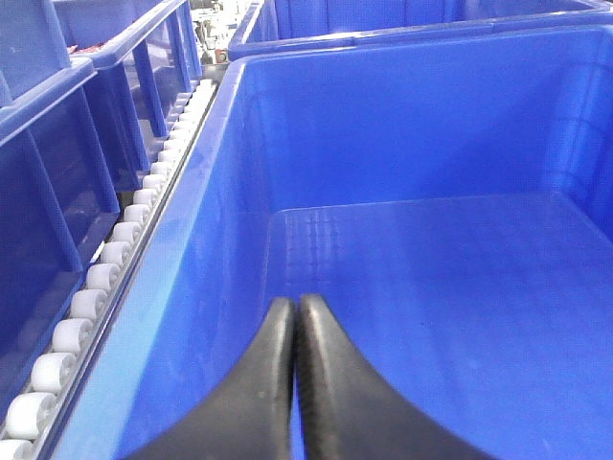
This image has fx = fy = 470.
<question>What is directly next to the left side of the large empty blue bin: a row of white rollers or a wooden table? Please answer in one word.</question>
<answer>Rollers</answer>
<question>Give the depth of the rollers at (106, 268) relative to the camera. Report lengths in centimeters. Roughly is fine. Return JSON.</question>
<answer>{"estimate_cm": 45}</answer>
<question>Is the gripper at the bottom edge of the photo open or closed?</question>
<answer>It appears closed.</answer>
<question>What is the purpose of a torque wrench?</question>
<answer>A torque wrench is used to tighten a fastener to a specified torque.</answer>
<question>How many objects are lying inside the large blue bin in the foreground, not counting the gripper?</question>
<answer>None</answer>
